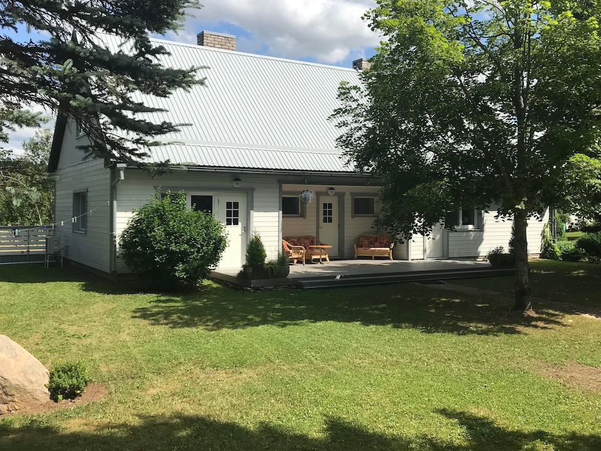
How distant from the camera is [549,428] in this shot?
4922mm

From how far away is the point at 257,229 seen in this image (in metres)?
15.0

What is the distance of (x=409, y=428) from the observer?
4942mm

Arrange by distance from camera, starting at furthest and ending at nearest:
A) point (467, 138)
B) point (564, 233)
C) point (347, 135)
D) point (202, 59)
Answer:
point (564, 233)
point (202, 59)
point (347, 135)
point (467, 138)

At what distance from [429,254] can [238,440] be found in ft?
47.1

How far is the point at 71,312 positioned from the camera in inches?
407

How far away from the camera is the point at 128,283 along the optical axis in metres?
13.6

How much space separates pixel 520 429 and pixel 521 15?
23.2ft

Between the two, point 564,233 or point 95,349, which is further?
point 564,233

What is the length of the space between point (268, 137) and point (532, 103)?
8424 mm

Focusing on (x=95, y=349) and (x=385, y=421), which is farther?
(x=95, y=349)

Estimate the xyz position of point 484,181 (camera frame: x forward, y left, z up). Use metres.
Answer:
(9.96, -3.58, 0.85)

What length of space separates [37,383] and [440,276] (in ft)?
36.2

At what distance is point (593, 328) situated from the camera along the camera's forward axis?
9.01m

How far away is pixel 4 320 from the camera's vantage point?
31.4ft

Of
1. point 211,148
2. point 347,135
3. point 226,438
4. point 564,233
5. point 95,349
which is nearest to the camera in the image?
point 226,438

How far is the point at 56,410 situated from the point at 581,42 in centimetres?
891

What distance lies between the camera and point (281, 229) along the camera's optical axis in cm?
1649

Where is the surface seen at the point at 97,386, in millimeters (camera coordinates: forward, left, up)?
(6308, 2382, -1884)

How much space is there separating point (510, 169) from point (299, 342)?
523 centimetres

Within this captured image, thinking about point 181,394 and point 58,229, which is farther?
point 58,229

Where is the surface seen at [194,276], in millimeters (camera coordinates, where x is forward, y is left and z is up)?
(12267, 2448, -1188)

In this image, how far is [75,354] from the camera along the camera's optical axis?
298 inches
